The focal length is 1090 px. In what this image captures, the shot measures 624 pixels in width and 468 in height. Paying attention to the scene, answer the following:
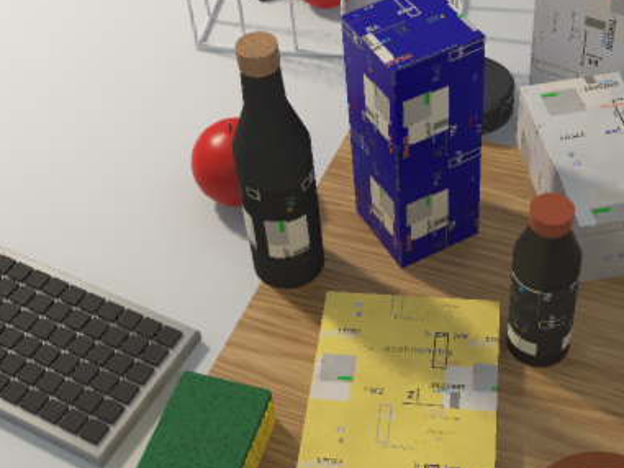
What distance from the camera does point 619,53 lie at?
0.94 metres

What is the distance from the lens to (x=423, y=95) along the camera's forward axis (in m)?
0.78

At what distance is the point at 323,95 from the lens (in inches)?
41.92

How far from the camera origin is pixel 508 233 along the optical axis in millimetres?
925

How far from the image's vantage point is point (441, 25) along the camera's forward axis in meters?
0.78

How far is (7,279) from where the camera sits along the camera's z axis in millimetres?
916

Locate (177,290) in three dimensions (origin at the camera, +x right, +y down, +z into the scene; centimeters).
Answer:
(-11.1, 4.7, 91.4)

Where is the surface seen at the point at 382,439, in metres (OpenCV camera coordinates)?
(0.050, 0.145, 0.780)

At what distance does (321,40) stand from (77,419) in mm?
491

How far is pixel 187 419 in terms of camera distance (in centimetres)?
78.5

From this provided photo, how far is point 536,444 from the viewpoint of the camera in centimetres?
78.9

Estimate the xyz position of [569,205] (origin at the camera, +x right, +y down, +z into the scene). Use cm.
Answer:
(17.4, -1.9, 73.7)

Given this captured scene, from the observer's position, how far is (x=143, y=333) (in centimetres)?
86.6
